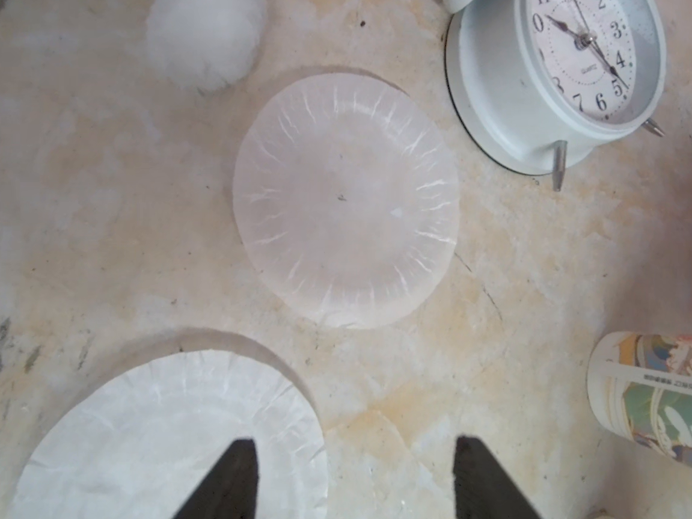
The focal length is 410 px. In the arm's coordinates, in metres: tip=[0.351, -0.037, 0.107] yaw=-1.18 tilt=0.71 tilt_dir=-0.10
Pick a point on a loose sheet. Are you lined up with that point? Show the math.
Loose sheet: pixel (120, 474)
Where the gripper would land, going straight down: (277, 382)
Offset right in the picture ≈ -0.059 m
Offset up in the picture ≈ -0.029 m
Picture right, in the arm's axes = (cos(yaw), sin(yaw)) = (cos(-1.18), sin(-1.18)) = (0.381, -0.925)
Picture up, in the arm's axes = (-sin(yaw), cos(yaw)) = (0.925, 0.381)
Move = offset right × picture right + offset up × picture up = -0.059 × (0.381, -0.925) + (-0.029) × (0.925, 0.381) = (-0.049, 0.044) m
New position = tip + move = (0.351, -0.037) + (-0.049, 0.044) = (0.302, 0.007) m
Distance to move = √((-0.049)² + 0.044²) = 0.066 m
Lined up (within 0.02 m)? 0.066 ≥ 0.02, so no
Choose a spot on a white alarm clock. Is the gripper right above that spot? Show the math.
White alarm clock: pixel (571, 50)
Where the gripper would land, going straight down: (277, 382)
Offset right in the picture ≈ 0.143 m
Offset up in the picture ≈ 0.154 m
Picture right, in the arm's axes = (cos(yaw), sin(yaw)) = (cos(-1.18), sin(-1.18)) = (0.381, -0.925)
Picture up, in the arm's axes = (-sin(yaw), cos(yaw)) = (0.925, 0.381)
Move = offset right × picture right + offset up × picture up = 0.143 × (0.381, -0.925) + 0.154 × (0.925, 0.381) = (0.197, -0.074) m
New position = tip + move = (0.351, -0.037) + (0.197, -0.074) = (0.548, -0.111) m
Distance to move = √(0.197² + (-0.074)²) = 0.210 m
Lined up (within 0.02 m)? 0.210 ≥ 0.02, so no
